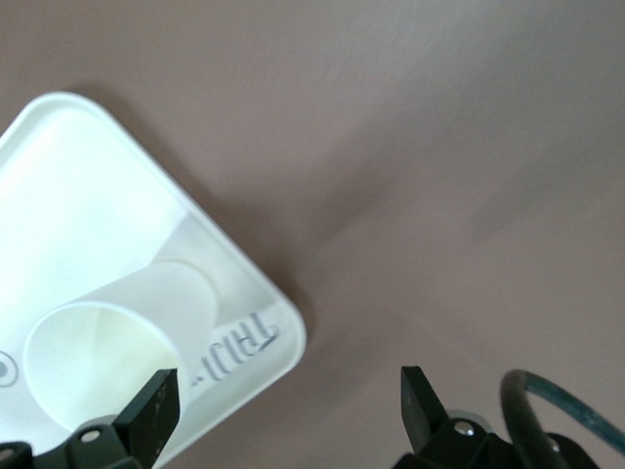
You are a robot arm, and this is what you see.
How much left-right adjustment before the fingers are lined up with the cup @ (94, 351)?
0.105 meters to the left.
